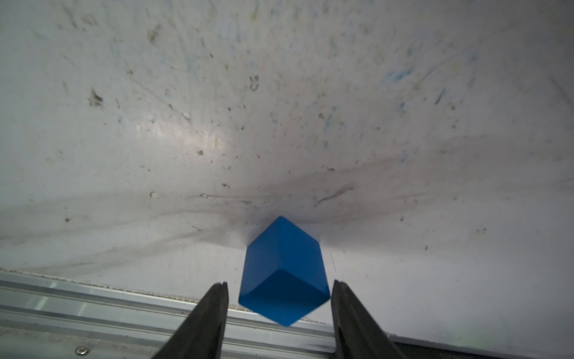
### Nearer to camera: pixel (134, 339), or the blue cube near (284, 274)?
the blue cube near (284, 274)

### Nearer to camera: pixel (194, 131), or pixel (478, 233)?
pixel (194, 131)

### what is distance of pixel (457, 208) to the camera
roughly 4.1 inches

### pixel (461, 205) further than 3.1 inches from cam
yes

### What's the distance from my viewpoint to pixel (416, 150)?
roughly 3.5 inches

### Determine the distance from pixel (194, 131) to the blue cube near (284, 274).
roughly 2.6 inches

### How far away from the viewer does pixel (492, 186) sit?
roughly 3.9 inches

